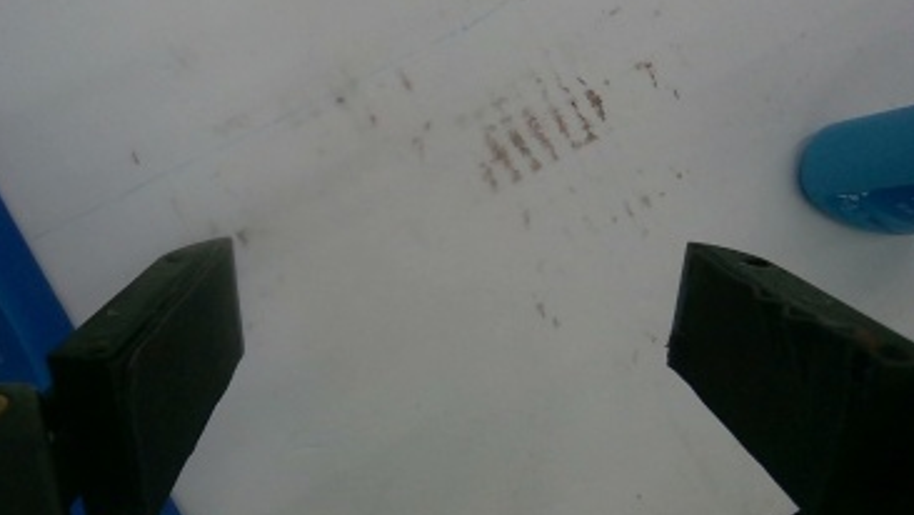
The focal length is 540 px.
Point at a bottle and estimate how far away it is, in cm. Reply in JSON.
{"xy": [870, 168], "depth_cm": 24.3}
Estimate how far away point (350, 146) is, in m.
0.250
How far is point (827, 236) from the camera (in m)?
0.285
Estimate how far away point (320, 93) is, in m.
0.248
